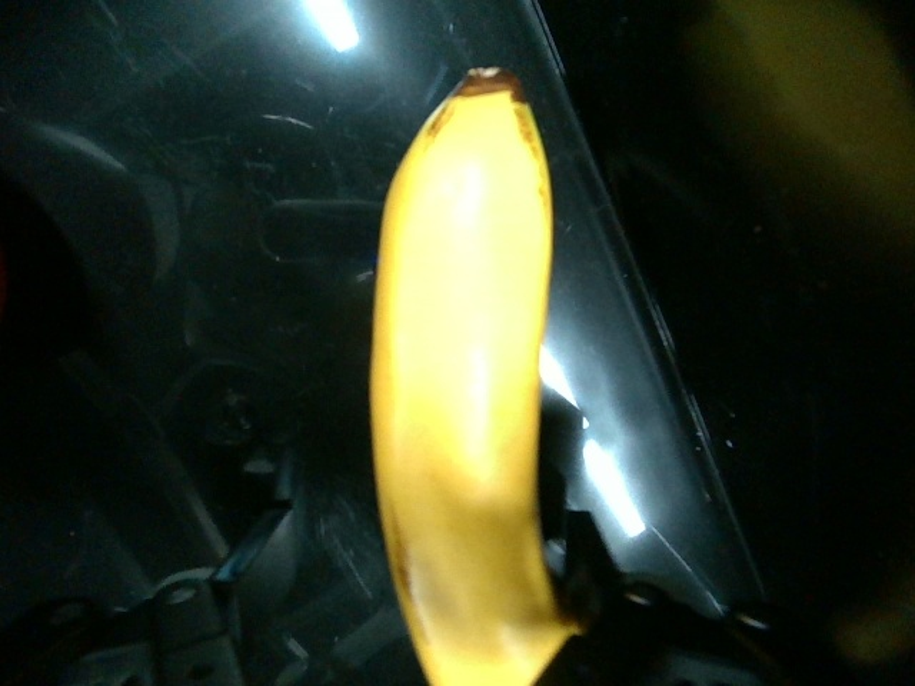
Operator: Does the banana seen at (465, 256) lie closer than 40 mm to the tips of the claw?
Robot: No
